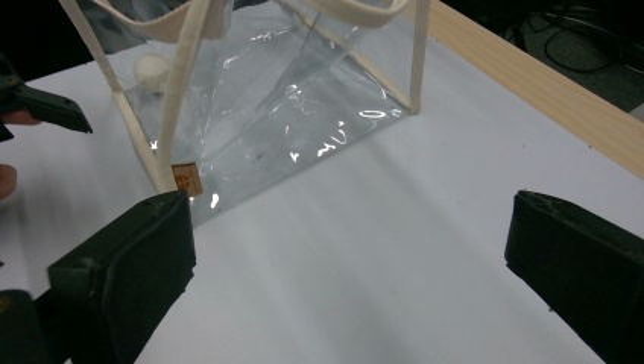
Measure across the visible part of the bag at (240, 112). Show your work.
Real span ≈ 29.8 cm
Edge pixels: (122, 112), (413, 112)
Apparent span = 413 − 122 = 291 px
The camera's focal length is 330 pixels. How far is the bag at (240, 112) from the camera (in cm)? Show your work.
Distance from the camera = focal length × real span / apparent span = 330 × 29.8 / 291 = 33.8 cm
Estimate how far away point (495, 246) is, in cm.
24.9
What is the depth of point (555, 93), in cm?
36.4
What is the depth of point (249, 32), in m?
0.411
